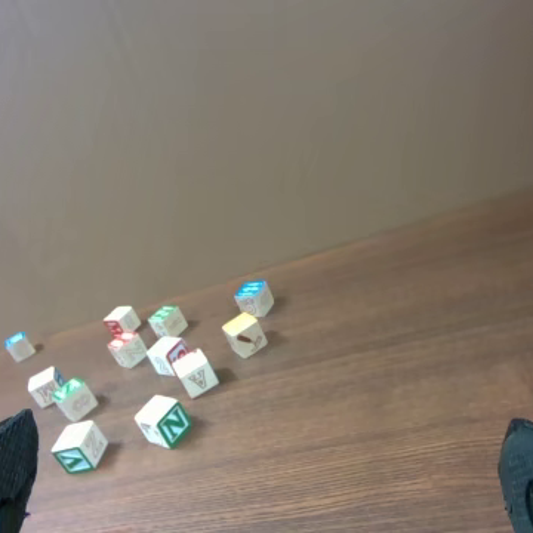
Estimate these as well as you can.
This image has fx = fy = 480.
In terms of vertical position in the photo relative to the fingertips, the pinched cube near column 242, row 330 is further up.
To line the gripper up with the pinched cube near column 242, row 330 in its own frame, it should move 29 mm to the left and 183 mm down.
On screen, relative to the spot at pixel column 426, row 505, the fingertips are higher.
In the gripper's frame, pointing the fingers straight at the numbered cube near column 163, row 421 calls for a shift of 90 mm to the left and 215 mm down.
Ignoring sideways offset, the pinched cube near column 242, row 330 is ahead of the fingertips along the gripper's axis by 330 mm.
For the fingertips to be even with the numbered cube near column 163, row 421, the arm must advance 239 mm.
